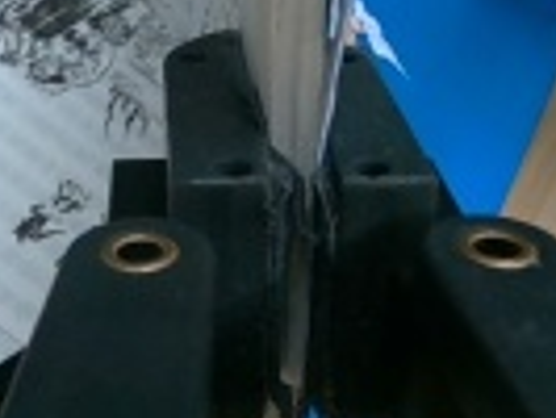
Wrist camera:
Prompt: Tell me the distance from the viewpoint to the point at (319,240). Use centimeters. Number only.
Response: 8.9

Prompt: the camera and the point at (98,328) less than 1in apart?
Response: no

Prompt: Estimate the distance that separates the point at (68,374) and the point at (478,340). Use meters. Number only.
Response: 0.029

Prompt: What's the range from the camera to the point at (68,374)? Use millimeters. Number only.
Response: 62

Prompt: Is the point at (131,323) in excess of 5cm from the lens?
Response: yes

